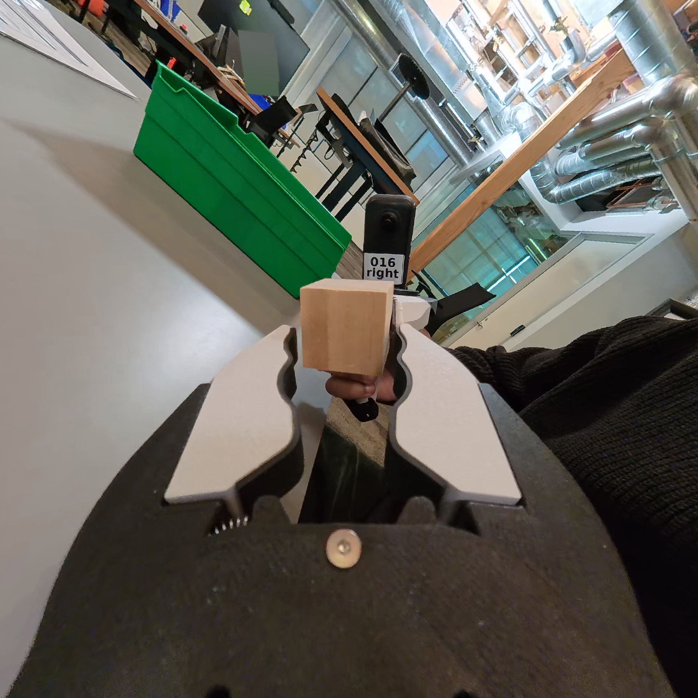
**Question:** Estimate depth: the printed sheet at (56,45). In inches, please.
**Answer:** 16.2 inches.

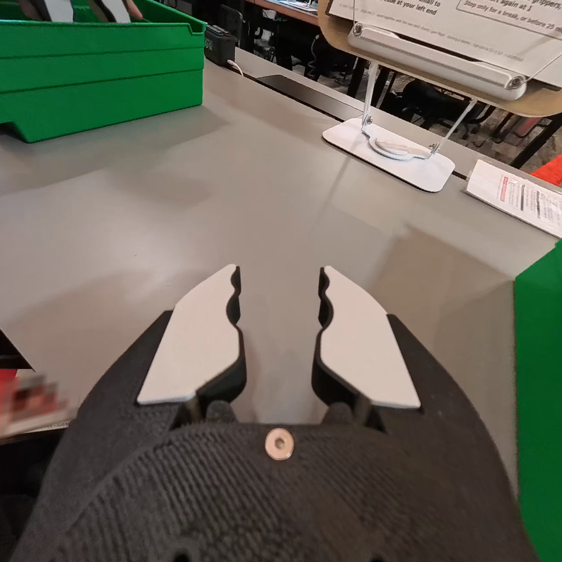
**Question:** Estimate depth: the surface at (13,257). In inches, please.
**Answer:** 7.5 inches.

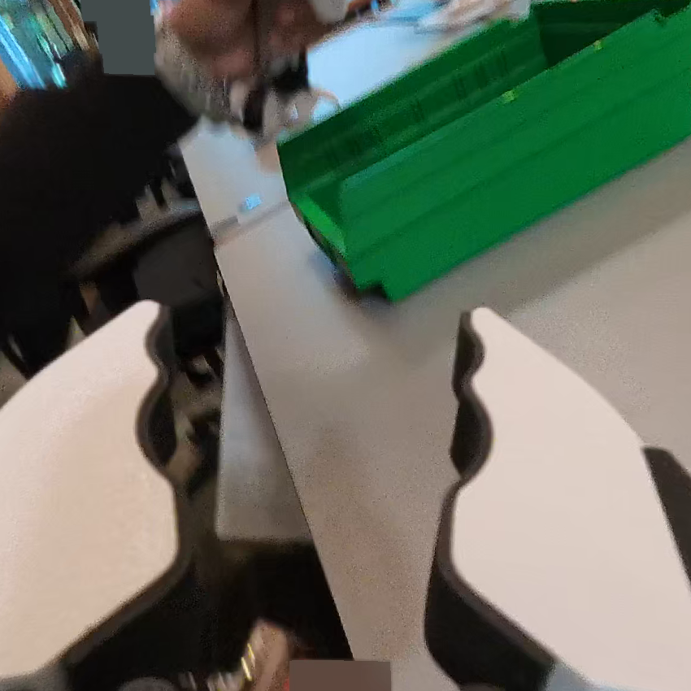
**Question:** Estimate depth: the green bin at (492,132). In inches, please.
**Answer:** 17.6 inches.

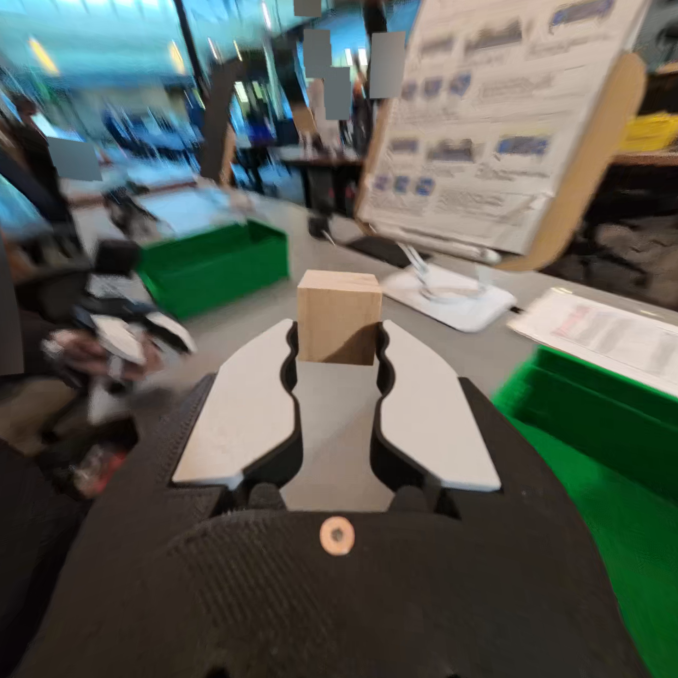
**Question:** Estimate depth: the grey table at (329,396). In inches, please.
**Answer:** 15.4 inches.

